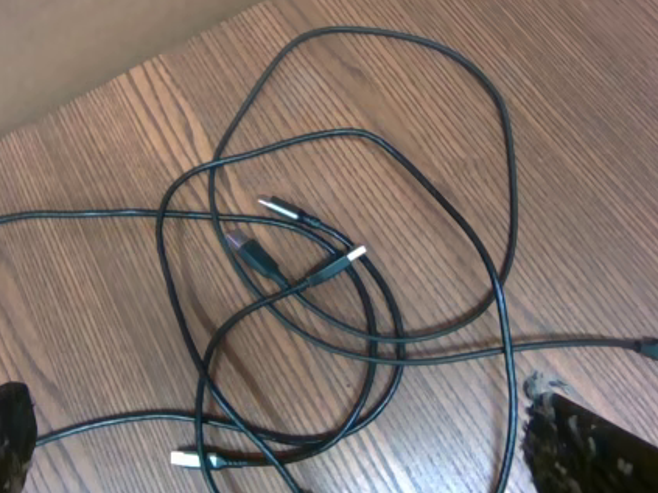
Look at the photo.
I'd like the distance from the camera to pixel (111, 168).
0.351 m
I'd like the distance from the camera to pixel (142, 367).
0.314 m
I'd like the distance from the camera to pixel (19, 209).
0.342 m
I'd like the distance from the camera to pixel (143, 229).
0.340 m
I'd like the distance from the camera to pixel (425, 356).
0.321 m
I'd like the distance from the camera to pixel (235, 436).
0.304 m
